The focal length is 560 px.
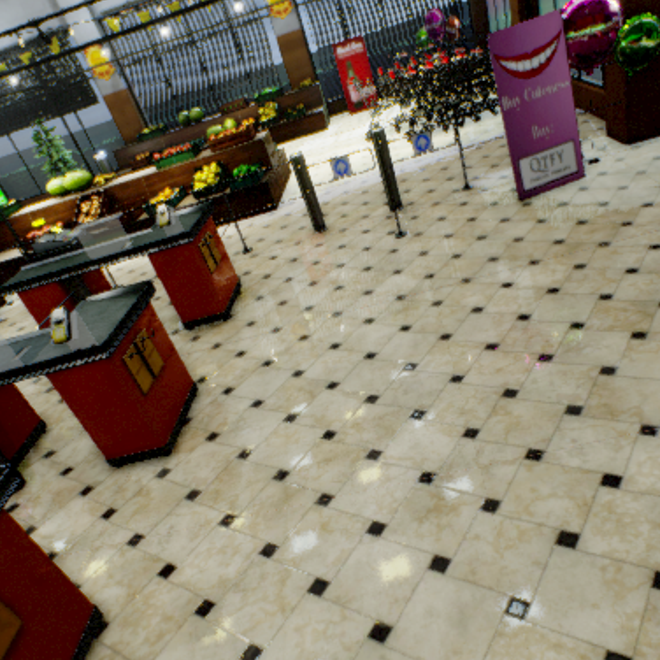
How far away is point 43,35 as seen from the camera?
906 cm

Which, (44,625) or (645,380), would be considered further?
(645,380)

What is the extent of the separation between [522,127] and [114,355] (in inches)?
197

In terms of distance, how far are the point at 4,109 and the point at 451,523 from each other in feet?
62.4

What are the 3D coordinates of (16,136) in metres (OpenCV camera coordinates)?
(-21.00, -12.65, 41.99)

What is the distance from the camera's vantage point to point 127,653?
272 cm

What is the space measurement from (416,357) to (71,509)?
2.76 metres

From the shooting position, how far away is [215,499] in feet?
11.8

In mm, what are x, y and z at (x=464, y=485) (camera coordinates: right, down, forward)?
(755, 876, 3004)

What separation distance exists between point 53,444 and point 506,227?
4888 mm

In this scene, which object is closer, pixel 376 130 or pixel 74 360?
pixel 74 360

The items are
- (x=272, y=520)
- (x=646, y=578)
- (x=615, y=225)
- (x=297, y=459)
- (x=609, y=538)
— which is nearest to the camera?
(x=646, y=578)

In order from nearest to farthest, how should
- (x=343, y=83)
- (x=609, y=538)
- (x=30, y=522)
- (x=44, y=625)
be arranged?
1. (x=609, y=538)
2. (x=44, y=625)
3. (x=30, y=522)
4. (x=343, y=83)

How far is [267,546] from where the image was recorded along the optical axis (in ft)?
10.1

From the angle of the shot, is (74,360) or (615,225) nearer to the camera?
(74,360)

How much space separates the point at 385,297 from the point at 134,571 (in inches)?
130

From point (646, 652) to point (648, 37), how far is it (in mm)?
6436

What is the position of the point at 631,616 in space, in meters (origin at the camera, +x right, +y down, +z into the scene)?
(1.23, 1.17, 2.07)

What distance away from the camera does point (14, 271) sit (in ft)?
34.5

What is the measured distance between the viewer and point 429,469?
320cm

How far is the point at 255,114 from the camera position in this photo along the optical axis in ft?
53.3

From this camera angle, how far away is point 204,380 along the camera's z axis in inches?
202

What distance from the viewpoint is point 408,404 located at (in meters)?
3.84
